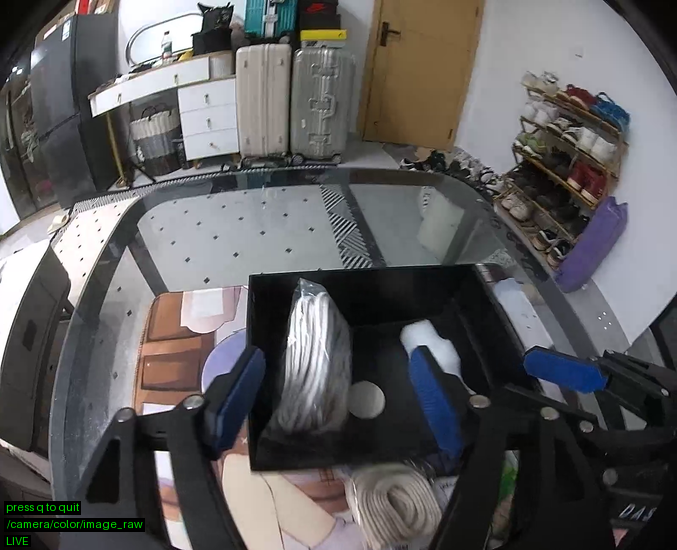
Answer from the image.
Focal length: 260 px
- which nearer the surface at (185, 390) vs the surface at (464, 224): The surface at (185, 390).
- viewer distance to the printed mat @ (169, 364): 0.179 metres.
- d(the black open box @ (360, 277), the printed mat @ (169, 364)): 0.174 metres.
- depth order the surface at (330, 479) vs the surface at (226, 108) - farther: The surface at (226, 108).
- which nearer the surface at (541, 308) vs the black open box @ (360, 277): The black open box @ (360, 277).
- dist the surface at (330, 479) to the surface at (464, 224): 0.429 metres.
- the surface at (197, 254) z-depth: 0.293 metres.
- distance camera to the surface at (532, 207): 1.253 metres.
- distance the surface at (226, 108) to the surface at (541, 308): 1.596 metres.
